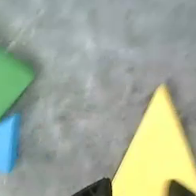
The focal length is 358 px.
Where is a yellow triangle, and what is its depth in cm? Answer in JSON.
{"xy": [157, 154], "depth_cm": 18.7}
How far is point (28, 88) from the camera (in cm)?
17.8
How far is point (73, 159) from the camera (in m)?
0.194
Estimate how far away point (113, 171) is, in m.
0.196
